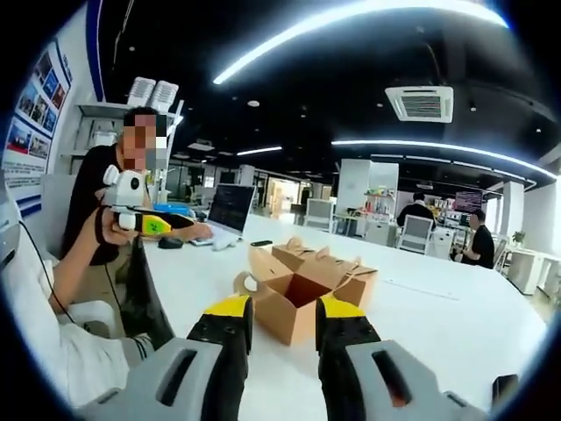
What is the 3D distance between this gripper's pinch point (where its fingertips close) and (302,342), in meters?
0.206

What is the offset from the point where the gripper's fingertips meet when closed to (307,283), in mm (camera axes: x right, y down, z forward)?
(34, 84, 209)

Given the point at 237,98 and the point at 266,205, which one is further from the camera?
the point at 266,205

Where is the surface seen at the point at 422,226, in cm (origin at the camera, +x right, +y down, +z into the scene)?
(190.6, 21.0, 202.7)

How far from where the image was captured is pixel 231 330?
0.224 ft

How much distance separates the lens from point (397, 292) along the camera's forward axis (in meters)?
0.435

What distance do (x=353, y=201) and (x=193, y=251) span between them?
5.031 meters

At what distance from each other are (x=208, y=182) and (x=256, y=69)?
401.9 cm

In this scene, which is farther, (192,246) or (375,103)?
(375,103)

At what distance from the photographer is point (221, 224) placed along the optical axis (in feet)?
3.076

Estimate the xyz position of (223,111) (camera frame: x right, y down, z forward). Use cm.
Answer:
(-128.6, -211.3, 336.3)

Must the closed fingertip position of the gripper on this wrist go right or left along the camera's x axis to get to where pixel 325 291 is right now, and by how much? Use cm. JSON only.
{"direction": "right", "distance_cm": 6.5}

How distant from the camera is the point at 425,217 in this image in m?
2.029

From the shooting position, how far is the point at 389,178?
3.568m

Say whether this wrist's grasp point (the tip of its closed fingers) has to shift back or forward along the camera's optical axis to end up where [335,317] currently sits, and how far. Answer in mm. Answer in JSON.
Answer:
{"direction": "back", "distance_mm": 49}

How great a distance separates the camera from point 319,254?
46.4 centimetres

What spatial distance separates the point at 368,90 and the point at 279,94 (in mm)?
1449

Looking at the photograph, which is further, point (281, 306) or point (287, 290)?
point (287, 290)

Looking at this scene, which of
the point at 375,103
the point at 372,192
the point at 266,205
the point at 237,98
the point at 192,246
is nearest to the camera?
the point at 192,246

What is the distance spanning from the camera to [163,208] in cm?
101.2

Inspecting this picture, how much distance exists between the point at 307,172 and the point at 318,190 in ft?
2.123

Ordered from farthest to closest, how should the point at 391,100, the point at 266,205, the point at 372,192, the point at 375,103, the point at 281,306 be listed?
the point at 266,205
the point at 372,192
the point at 375,103
the point at 391,100
the point at 281,306

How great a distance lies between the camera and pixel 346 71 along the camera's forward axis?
1772 millimetres

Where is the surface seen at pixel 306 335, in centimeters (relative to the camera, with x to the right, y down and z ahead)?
(3.9, 21.2, 26.4)

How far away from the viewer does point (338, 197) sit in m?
5.384

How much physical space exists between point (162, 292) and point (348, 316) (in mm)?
398

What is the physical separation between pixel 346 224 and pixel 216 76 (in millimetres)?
4206
